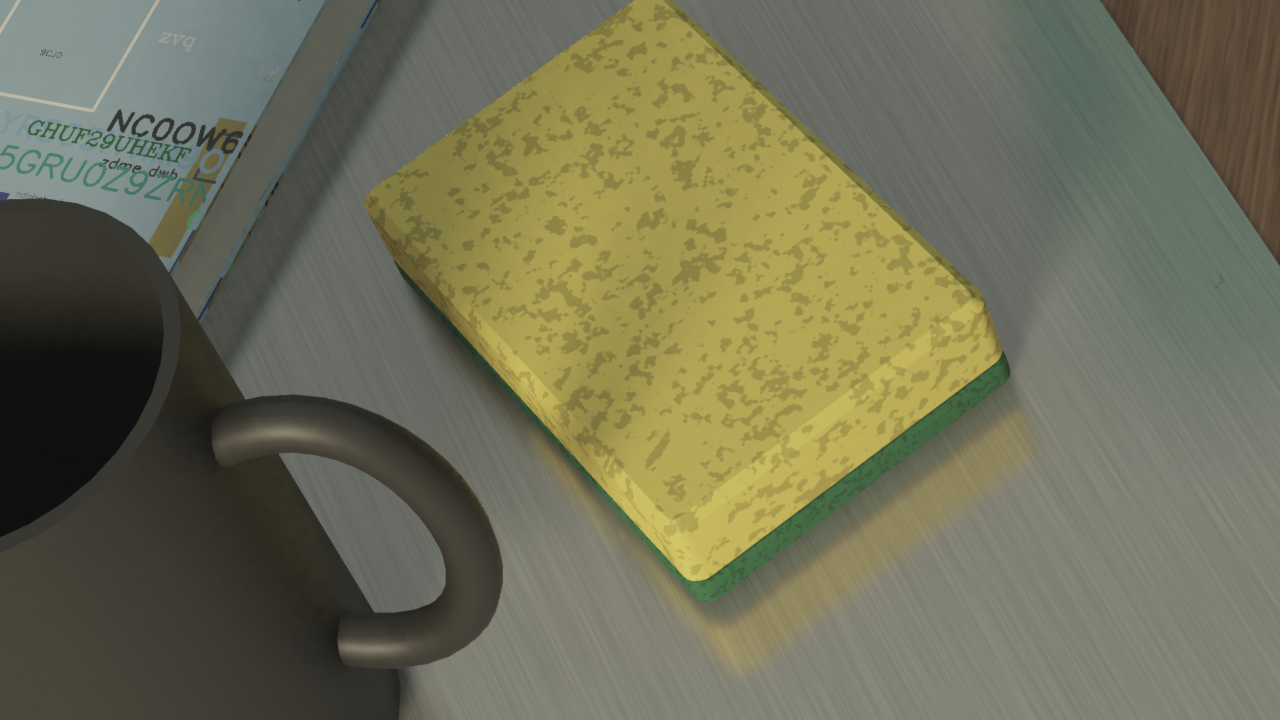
Estimate depth: the mug @ (188, 509). Answer: 74.0 centimeters
Could you tell me how far apart the surface at (109, 664) and the sponge @ (688, 293) really are? Answer: 14.0 centimeters
Need depth of the sponge @ (688, 293) from the camera. Answer: 82.5 centimeters
the surface at (717, 276) further than 100 centimeters from cam
(Y/N) Answer: N
